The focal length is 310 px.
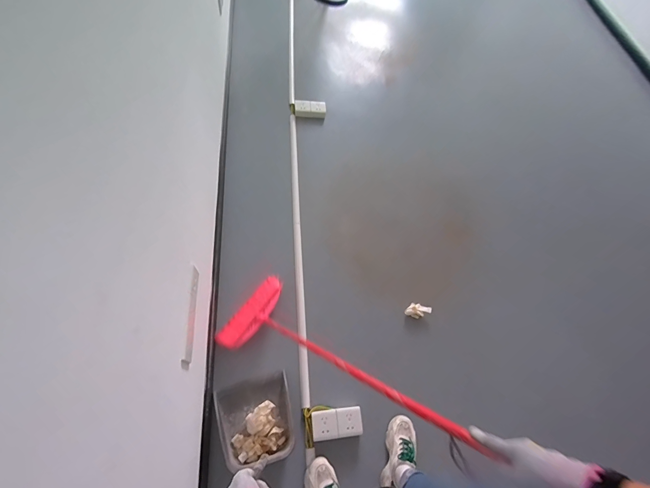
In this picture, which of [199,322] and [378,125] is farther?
[378,125]

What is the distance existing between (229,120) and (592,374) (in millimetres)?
2309

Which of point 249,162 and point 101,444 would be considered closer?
point 101,444

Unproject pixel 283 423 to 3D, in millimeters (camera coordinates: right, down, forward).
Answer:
(-144, 629, 1088)

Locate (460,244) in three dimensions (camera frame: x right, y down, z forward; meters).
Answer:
(0.772, 0.001, 1.774)

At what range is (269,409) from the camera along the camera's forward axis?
1.091m

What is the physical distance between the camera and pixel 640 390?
147.4cm

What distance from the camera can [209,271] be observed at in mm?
1229

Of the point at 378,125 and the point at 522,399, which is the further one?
the point at 378,125

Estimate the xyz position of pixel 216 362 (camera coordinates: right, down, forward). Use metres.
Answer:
(-0.398, 0.435, 1.144)

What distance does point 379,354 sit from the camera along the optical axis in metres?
1.407

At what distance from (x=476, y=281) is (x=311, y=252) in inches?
40.49

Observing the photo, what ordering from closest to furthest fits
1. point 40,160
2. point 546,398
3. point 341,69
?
1. point 40,160
2. point 546,398
3. point 341,69

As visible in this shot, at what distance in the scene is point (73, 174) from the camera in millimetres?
1043

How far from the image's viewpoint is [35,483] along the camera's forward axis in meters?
0.630

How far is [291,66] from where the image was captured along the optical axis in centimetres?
193.0

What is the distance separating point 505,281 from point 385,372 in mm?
905

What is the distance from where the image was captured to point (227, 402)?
1095mm

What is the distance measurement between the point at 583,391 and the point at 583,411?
9.2cm

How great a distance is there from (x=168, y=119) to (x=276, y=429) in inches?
51.87

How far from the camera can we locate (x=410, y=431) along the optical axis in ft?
3.581

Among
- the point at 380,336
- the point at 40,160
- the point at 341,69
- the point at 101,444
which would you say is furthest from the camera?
the point at 341,69

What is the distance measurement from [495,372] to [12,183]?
221.4cm
